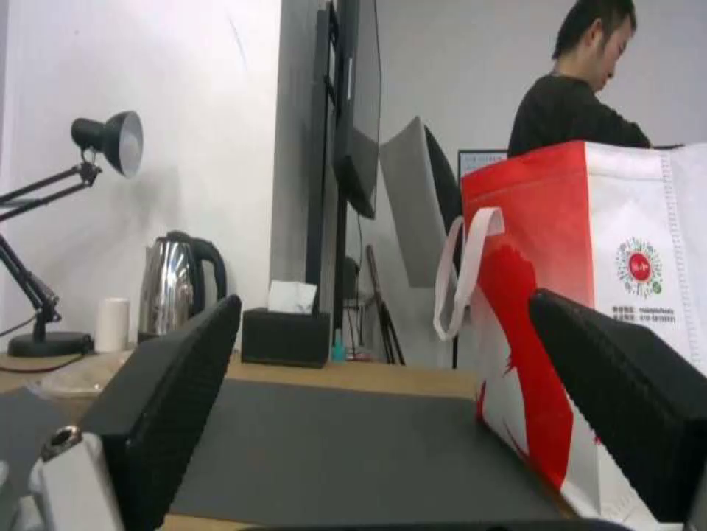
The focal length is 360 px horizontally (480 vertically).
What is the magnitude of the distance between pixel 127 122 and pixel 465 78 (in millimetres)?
2959

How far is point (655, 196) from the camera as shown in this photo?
0.351 m

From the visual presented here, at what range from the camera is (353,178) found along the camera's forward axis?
41.38 inches

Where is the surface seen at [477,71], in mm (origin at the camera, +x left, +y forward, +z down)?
(-1079, 3156, -1283)

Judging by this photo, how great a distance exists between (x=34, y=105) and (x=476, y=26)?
10.388 feet

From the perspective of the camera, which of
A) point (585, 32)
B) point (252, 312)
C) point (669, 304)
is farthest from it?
point (585, 32)

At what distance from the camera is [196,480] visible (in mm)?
382

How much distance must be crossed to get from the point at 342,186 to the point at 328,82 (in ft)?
0.796

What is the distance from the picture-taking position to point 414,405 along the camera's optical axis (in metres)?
0.648

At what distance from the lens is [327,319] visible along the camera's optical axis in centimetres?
87.9

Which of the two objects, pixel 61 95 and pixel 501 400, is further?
pixel 61 95

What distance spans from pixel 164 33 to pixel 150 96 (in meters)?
0.142

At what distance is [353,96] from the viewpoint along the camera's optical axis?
2.979ft

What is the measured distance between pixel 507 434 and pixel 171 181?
971 millimetres

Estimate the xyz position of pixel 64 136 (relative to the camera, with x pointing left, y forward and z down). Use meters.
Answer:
(0.863, 1.060, -0.287)

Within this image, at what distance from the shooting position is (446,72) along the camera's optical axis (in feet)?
10.507

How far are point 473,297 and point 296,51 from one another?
0.897 metres

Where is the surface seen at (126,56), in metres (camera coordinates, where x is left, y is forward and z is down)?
(0.665, 1.039, -0.456)

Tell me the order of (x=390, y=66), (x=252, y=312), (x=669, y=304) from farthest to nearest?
(x=390, y=66)
(x=252, y=312)
(x=669, y=304)

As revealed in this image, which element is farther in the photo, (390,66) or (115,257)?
(390,66)

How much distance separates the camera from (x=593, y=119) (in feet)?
3.416

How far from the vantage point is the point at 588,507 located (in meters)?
0.330

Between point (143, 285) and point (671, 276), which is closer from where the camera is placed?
point (671, 276)
